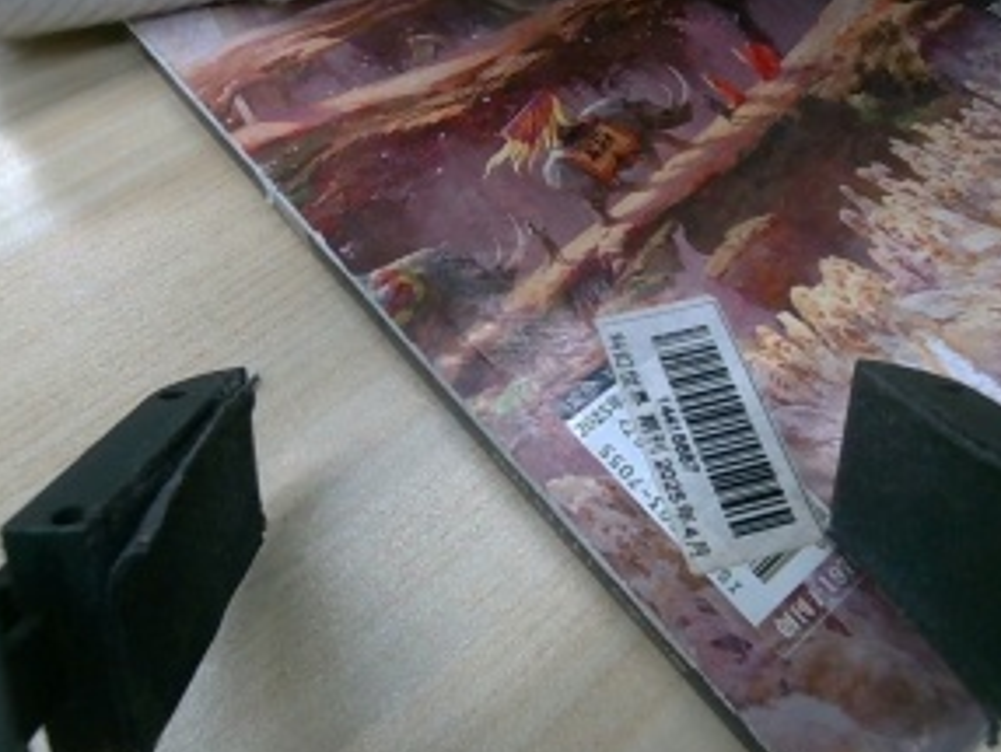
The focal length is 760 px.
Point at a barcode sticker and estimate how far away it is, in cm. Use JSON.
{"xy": [726, 480], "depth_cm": 10.3}
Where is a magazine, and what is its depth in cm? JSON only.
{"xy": [855, 141], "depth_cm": 13.6}
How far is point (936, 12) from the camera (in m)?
0.15
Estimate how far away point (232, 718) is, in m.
0.10
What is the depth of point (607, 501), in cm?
10.2
